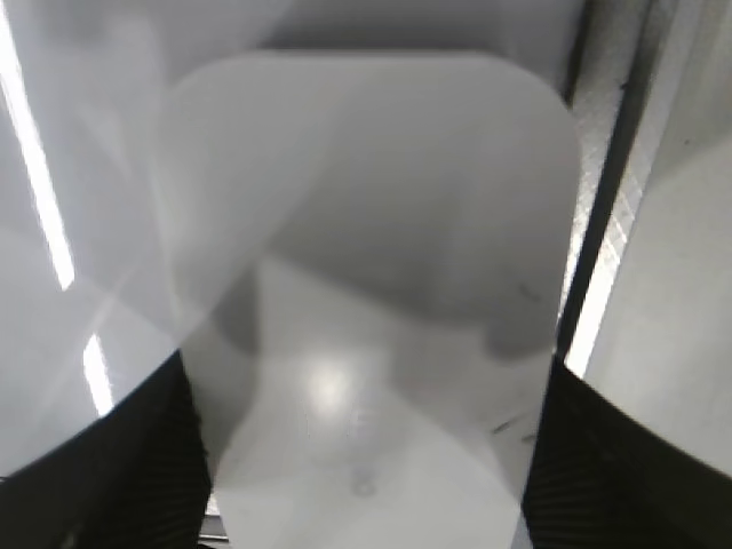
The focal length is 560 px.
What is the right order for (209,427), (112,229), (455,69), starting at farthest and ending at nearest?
(112,229) → (209,427) → (455,69)

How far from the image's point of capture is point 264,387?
0.328 feet

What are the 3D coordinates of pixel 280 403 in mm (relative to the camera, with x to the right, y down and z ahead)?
(-16, 27, 101)

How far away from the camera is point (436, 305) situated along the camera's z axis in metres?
0.093

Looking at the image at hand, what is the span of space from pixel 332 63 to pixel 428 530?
90 mm

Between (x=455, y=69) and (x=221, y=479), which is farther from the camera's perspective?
(x=221, y=479)

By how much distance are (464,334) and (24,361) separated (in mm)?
136

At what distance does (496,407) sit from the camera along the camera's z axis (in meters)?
0.100

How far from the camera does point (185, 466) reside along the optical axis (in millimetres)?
98

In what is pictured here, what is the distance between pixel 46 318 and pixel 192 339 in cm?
8.0

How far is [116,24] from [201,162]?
43 millimetres

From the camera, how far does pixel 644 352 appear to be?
15.0 centimetres

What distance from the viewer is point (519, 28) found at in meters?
0.097

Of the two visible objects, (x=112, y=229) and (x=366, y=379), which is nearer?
(x=366, y=379)

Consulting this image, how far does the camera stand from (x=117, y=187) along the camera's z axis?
0.421 feet

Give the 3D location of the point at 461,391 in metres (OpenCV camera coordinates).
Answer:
(0.016, 0.024, 0.099)

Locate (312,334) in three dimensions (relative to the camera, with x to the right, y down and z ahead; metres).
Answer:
(-0.010, 0.014, 0.096)

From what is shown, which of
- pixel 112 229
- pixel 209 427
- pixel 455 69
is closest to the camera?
pixel 455 69

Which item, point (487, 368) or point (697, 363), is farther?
point (697, 363)

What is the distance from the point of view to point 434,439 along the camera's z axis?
10.3cm

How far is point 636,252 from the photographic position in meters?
0.133

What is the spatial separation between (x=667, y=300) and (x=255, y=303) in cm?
10.4
